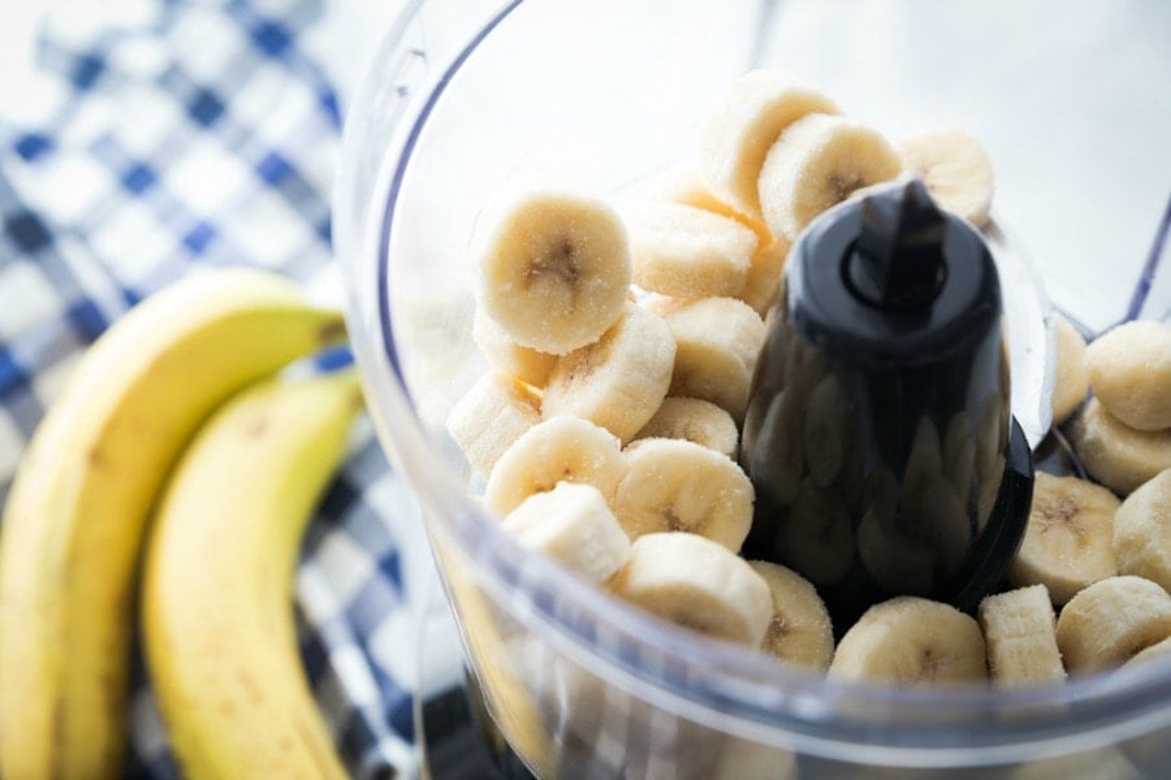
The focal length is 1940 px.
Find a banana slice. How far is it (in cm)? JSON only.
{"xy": [552, 268], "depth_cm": 39.6}
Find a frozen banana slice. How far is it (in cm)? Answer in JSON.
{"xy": [696, 586], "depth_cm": 35.5}
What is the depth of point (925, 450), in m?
0.370
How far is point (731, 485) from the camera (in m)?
0.385
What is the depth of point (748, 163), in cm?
42.0
